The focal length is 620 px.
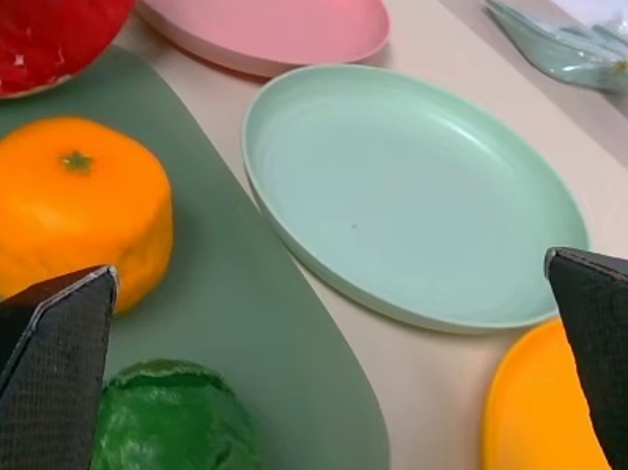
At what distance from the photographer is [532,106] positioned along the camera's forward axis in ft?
1.617

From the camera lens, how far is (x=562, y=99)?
0.524 metres

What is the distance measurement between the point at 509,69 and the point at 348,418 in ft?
1.268

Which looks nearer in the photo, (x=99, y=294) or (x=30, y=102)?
(x=99, y=294)

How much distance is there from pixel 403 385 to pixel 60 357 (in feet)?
0.666

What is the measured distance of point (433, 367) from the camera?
0.897 ft

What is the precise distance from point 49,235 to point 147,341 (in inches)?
2.34

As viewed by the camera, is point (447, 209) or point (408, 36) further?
point (408, 36)

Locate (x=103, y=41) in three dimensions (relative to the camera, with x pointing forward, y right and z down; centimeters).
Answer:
(30.8, -10.6, -9.8)

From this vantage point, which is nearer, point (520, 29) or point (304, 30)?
point (304, 30)

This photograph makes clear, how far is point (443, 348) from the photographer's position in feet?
0.931

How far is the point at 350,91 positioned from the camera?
399 mm

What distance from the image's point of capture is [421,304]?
0.292 m

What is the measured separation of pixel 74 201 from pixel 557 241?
0.268 meters

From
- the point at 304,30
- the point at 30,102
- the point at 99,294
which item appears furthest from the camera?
the point at 304,30

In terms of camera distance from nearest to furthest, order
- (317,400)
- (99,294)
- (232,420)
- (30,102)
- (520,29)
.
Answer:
1. (99,294)
2. (232,420)
3. (317,400)
4. (30,102)
5. (520,29)

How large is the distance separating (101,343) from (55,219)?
11.1 cm

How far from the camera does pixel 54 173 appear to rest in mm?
197

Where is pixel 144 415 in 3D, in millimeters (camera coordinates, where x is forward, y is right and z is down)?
(164, -46, 49)

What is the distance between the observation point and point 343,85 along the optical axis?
39.8 cm

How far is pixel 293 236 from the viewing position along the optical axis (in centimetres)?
28.3

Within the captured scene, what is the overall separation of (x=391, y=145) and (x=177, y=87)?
5.16 inches

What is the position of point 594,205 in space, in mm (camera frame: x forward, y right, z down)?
(422, 184, -20)
